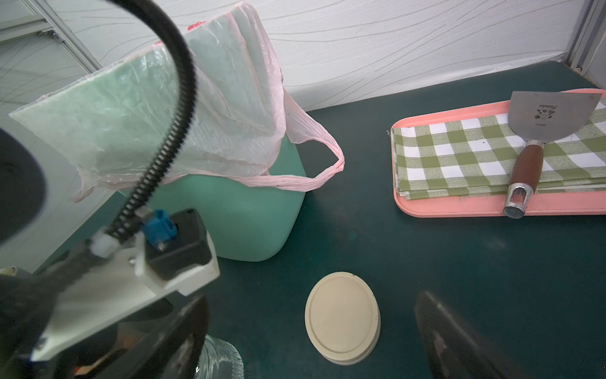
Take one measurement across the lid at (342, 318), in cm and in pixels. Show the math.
True span ~ 7.8 cm
Endpoints: (305, 318), (379, 318)
Apparent span = 379 - 305 = 74 px
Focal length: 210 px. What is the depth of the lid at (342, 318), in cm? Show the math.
Depth = focal length * true span / apparent span = 210 * 7.8 / 74 = 22.1 cm
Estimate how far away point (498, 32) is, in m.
0.440
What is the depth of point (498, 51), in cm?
45.9
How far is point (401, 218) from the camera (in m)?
0.295
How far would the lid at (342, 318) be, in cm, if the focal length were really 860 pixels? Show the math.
Depth = focal length * true span / apparent span = 860 * 7.8 / 74 = 90.6 cm
